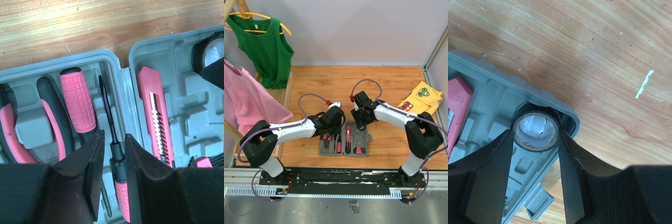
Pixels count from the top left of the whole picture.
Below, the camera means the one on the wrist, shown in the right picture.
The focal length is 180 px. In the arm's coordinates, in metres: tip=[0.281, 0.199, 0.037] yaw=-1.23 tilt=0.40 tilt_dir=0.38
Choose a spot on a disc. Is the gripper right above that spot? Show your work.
Disc: pixel (535, 132)
Going straight down, the gripper lands at: (535, 129)
Offset right in the image ≈ 0.000 m
Offset up in the image ≈ -0.003 m
Image right, in the arm's axes = (cos(yaw), sin(yaw)) = (cos(-1.23), sin(-1.23)) = (0.334, -0.942)
Image up, in the arm's axes = (-sin(yaw), cos(yaw)) = (0.942, 0.334)
Move = offset right · image right + offset up · image up = 0.000 · (0.334, -0.942) + (-0.003) · (0.942, 0.334) = (-0.003, -0.001) m
Goal = tip + move = (0.281, 0.199) + (-0.003, -0.001) = (0.278, 0.198) m
Length of the move = √((-0.003)² + (-0.001)²) = 0.003 m
Lined up (within 0.02 m)? 0.003 < 0.02, so yes
